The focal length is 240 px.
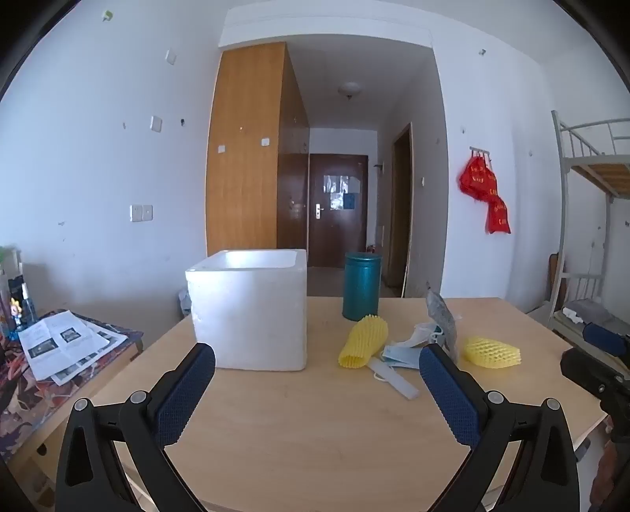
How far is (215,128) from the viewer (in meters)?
1.566

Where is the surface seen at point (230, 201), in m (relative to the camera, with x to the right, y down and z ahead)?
(-0.655, -0.559, 1.720)

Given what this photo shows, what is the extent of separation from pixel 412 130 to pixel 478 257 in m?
1.485

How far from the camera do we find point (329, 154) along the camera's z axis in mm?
3862

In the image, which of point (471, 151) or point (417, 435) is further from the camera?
point (471, 151)

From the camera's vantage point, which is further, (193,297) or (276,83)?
(276,83)

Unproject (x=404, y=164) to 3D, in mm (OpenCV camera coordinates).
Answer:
(1115, -1392, 2714)

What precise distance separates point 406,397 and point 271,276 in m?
0.251

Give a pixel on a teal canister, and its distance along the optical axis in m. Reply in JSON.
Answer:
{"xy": [361, 286], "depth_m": 0.520}

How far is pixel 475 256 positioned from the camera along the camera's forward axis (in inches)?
63.44

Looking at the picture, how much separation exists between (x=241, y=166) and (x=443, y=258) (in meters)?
1.679

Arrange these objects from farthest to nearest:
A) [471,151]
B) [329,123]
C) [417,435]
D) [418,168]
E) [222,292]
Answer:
[329,123] > [418,168] > [471,151] > [222,292] > [417,435]

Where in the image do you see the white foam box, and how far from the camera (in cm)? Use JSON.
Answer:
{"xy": [252, 311], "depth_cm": 32.4}

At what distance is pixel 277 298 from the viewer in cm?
33.1

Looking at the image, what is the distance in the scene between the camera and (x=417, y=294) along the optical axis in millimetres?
2178

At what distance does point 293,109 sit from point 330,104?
106.6cm

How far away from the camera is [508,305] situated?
1.920 ft

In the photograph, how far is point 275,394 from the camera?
0.299 metres

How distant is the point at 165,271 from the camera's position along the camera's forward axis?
1269mm
